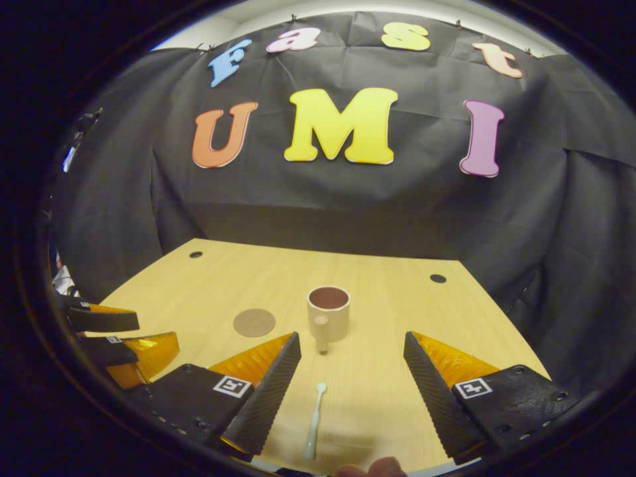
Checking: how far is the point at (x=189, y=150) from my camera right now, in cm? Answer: 72.4cm
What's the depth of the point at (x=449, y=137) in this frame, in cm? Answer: 48.6cm
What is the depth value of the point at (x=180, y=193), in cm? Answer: 78.6cm
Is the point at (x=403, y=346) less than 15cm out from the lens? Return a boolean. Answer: false
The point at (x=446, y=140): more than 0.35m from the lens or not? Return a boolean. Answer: true
